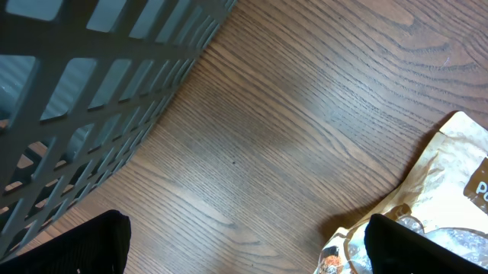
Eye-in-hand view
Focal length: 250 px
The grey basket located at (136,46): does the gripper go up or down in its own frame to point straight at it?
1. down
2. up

2

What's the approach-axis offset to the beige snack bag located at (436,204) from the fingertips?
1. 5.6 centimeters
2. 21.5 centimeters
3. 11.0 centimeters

3

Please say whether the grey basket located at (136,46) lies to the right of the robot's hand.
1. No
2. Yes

1

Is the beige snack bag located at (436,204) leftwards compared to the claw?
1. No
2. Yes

1

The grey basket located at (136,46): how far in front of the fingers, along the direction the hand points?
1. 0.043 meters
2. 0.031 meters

1

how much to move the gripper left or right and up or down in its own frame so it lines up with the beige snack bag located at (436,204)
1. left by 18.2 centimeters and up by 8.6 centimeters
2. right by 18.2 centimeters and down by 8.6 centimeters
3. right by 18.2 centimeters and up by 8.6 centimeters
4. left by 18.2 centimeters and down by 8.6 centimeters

2

